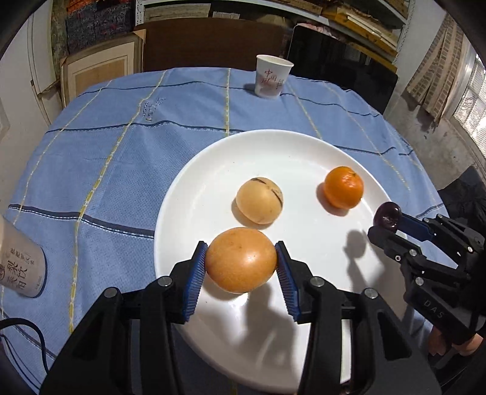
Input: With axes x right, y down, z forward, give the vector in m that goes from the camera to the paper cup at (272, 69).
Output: 0.059, -0.239, 0.276
